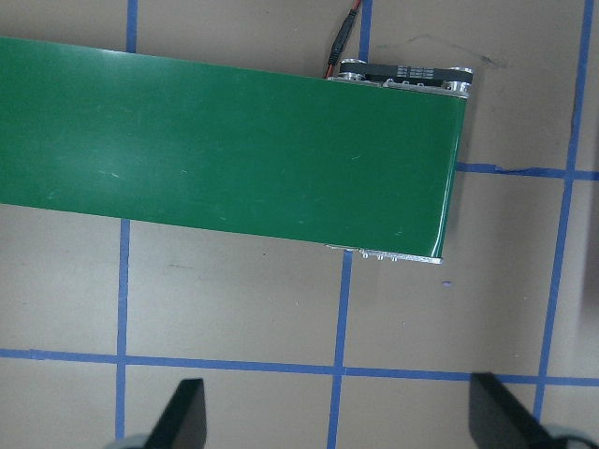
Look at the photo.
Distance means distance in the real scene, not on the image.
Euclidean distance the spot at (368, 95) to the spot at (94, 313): 15 inches
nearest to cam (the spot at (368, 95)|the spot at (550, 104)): the spot at (368, 95)
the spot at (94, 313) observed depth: 19 inches
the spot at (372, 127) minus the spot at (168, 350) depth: -3 inches
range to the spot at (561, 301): 19 inches
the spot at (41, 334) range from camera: 19 inches
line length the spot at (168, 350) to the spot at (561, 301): 18 inches
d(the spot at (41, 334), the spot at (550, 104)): 24 inches
